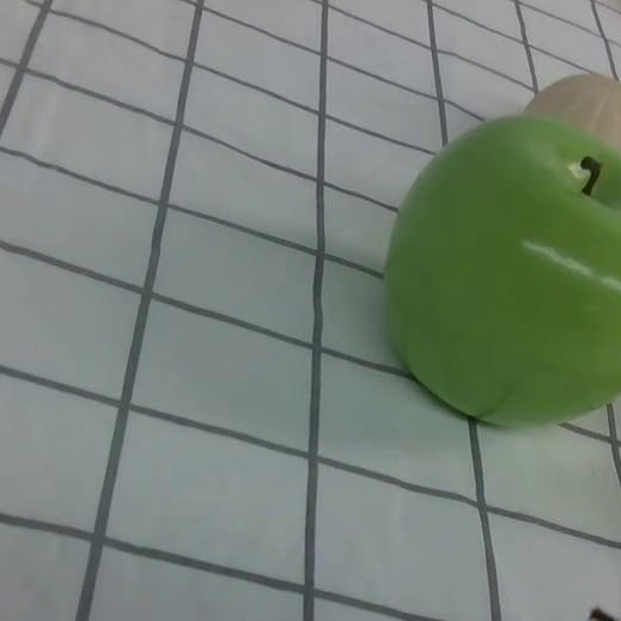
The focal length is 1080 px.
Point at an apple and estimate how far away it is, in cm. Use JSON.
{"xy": [541, 247], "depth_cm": 25.9}
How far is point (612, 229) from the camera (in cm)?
26.1
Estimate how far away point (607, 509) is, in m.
0.300
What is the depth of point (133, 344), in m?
0.269
